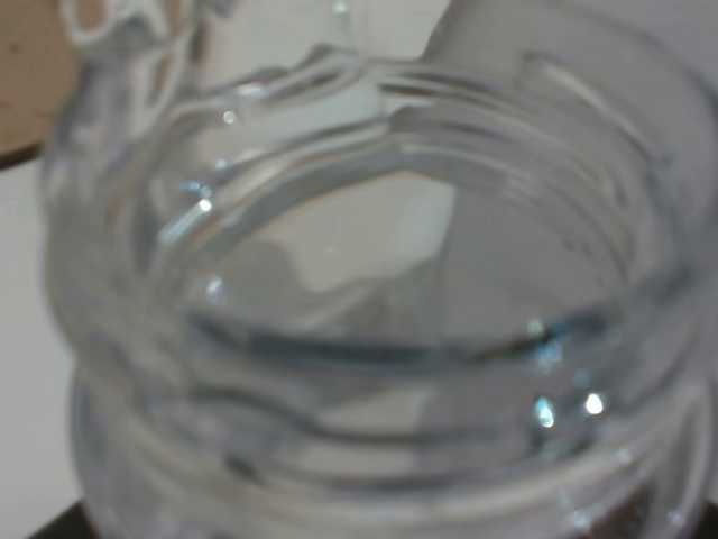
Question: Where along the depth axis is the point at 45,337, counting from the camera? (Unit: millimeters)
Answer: approximately 264 millimeters

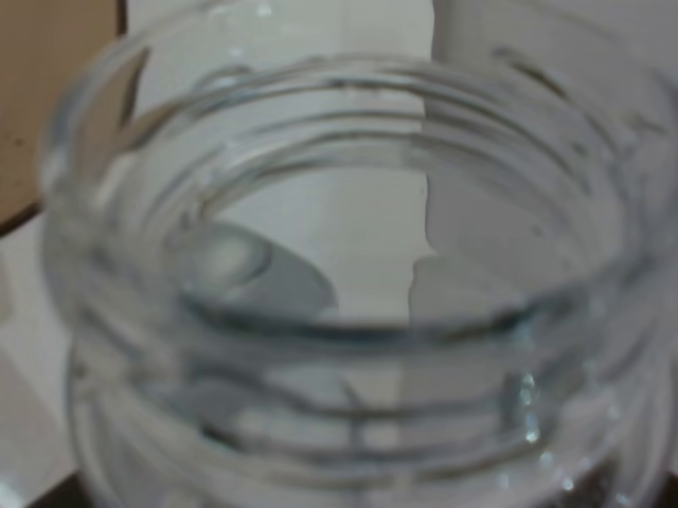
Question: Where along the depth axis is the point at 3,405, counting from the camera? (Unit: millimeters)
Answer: approximately 207 millimeters

